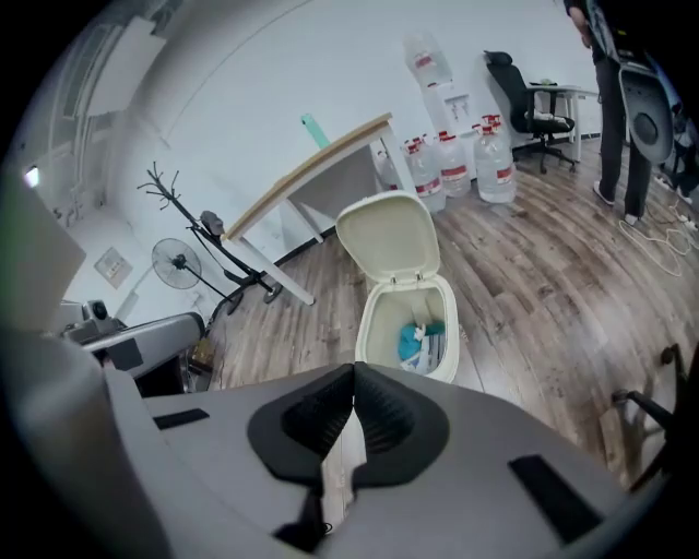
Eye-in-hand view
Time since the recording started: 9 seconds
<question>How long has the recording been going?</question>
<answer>It has been going for 9 seconds.</answer>
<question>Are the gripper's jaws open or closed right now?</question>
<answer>The black jaws look nearly closed, meeting at the top with a gap between them lower down.</answer>
<question>Please report the distance between the lens and the lid at (390, 240). Report lengths in m. Reply in plain English.</question>
<answer>Measured from the camera, the lid at (390, 240) is 0.35 m away.</answer>
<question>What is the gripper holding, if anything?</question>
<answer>Nothing that can be seen</answer>
<question>Distance from camera to the point at (331, 363): does it exceed 0.56 m? Write 1 for yes and 0 for no.</question>
<answer>1</answer>
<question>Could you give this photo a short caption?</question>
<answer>Robot gripper facing an open bin in an office</answer>
